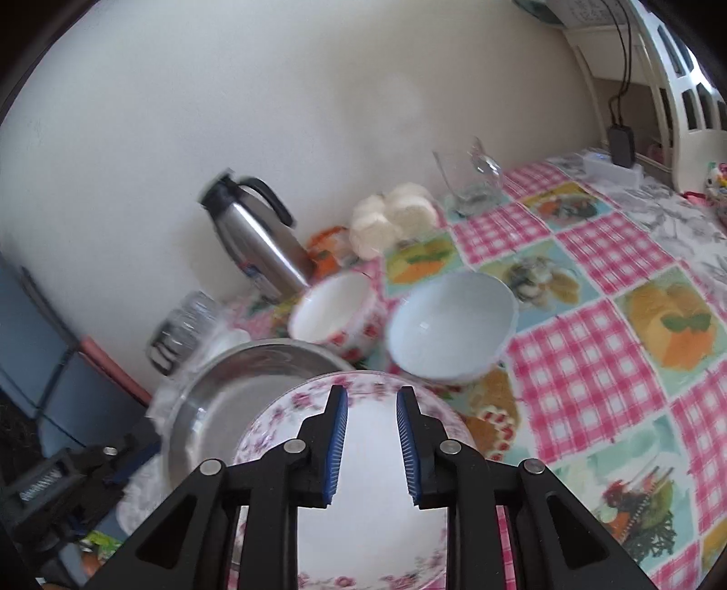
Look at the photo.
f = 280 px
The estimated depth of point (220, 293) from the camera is 74.9cm.
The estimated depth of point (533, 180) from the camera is 38.6cm.
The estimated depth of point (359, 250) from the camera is 44.7cm.
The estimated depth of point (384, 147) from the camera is 48.5cm.
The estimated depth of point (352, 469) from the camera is 19.0cm.
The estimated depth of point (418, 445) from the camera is 7.9cm.
